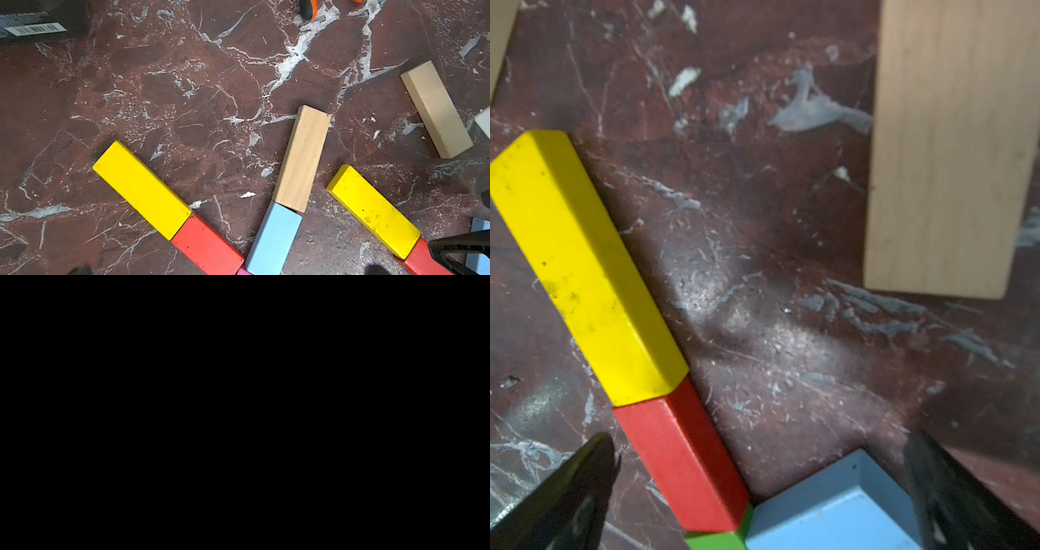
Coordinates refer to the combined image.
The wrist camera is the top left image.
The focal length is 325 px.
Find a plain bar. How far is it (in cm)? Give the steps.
Location: (435, 115)
Opposite edges: (421, 118), (452, 102)
Apparent size = √((452 − 421)² + (118 − 102)²) = 35 px
Physical size ≈ 3.5 cm
Distance = focal length × physical size ÷ apparent size = 325 × 3.5 ÷ 35 = 32.5 cm
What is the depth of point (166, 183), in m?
0.301
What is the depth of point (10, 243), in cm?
28.0
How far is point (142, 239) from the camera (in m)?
0.292
